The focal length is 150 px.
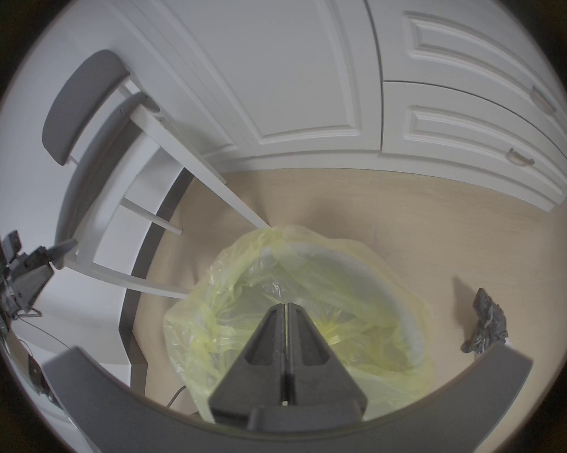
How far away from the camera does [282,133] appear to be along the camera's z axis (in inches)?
15.55

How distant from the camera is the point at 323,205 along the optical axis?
426 millimetres

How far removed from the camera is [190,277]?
518 millimetres

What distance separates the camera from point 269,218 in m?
0.483

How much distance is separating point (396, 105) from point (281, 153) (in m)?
0.358

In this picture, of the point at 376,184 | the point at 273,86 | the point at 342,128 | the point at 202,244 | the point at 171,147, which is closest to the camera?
the point at 171,147

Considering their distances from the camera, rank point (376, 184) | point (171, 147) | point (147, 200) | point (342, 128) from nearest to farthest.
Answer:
1. point (171, 147)
2. point (342, 128)
3. point (376, 184)
4. point (147, 200)

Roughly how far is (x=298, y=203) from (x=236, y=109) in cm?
32.2

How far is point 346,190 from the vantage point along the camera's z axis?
16.34 inches

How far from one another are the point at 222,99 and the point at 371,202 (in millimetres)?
485

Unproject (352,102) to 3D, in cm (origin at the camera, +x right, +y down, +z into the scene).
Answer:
(14.4, -25.7, 24.7)

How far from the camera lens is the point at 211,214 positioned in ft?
2.030

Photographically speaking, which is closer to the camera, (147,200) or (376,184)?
(376,184)

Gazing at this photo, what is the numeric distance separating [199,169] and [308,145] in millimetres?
303

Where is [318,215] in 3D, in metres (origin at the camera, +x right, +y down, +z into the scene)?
(0.098, -0.033, 0.418)

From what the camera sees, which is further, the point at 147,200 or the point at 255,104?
the point at 147,200

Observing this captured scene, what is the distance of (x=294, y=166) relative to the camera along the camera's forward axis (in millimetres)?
523

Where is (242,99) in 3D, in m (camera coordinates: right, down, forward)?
(-0.102, -0.324, 0.314)

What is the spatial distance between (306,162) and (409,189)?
0.322 m

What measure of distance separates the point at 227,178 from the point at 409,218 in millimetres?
721

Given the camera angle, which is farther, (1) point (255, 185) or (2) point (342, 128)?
(1) point (255, 185)

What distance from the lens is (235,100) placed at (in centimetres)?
31.9

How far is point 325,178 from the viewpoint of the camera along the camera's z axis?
1.523ft
